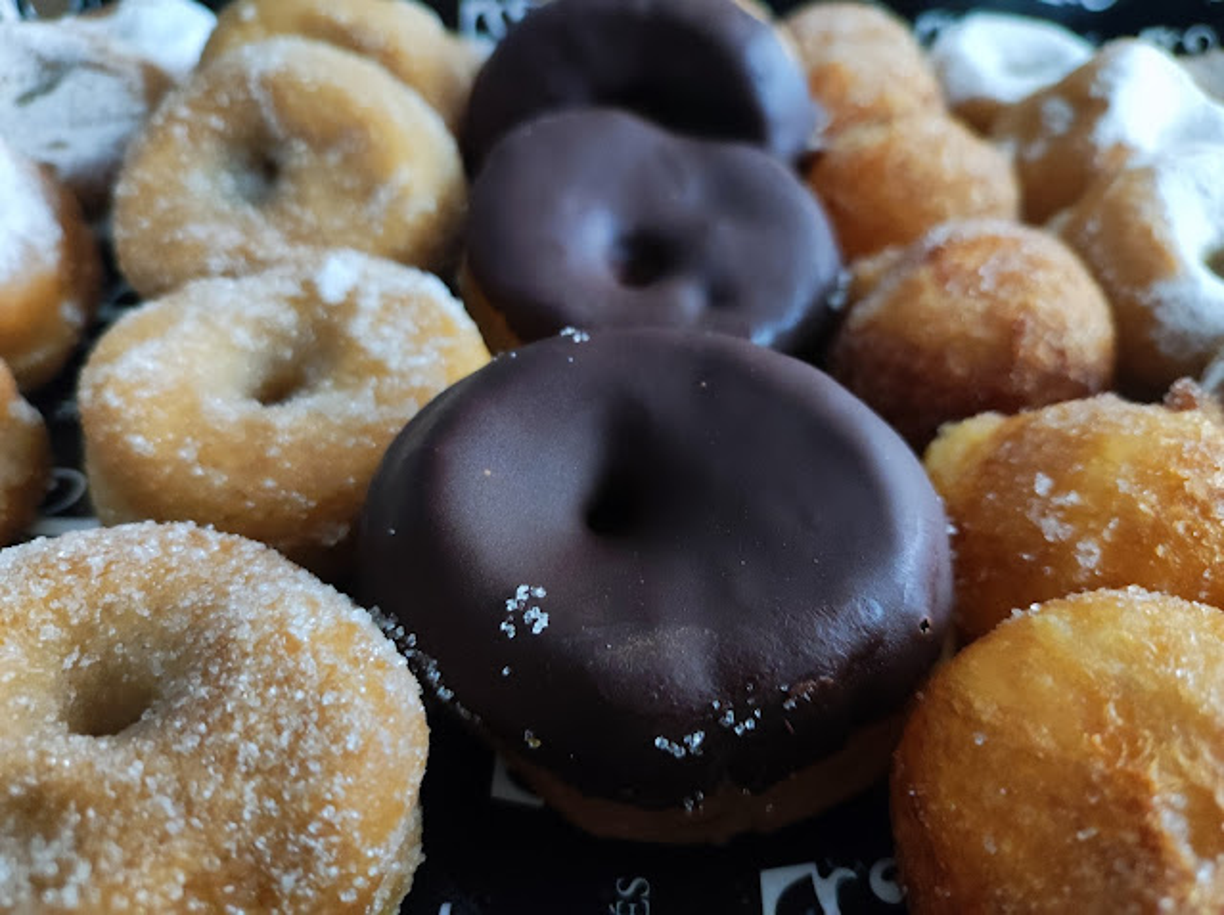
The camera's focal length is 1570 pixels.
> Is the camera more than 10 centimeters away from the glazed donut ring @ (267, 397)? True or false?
True.
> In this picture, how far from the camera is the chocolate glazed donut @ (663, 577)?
Estimated at 23.0 centimeters.
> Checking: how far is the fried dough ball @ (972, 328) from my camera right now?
I'd estimate 28.2 centimeters.
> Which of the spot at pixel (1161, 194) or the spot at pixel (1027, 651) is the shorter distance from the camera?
It looks like the spot at pixel (1027, 651) is nearer.
